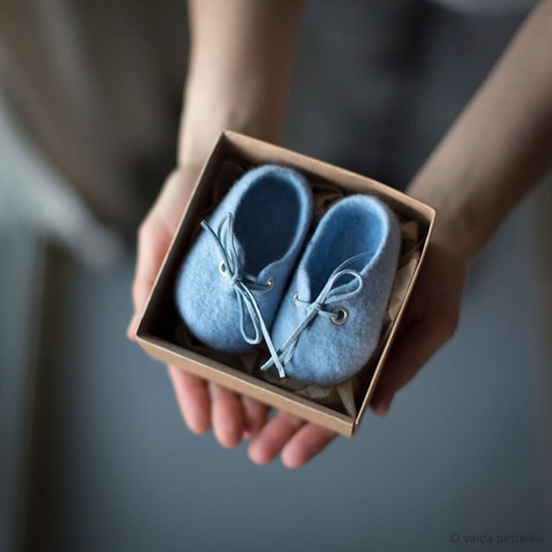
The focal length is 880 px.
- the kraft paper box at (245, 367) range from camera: 44.5 cm
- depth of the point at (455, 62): 57.8 cm
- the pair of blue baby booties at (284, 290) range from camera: 44.0 cm
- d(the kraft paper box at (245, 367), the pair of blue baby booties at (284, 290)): 4.4 cm
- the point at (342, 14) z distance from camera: 55.3 cm
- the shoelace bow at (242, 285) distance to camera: 41.8 cm
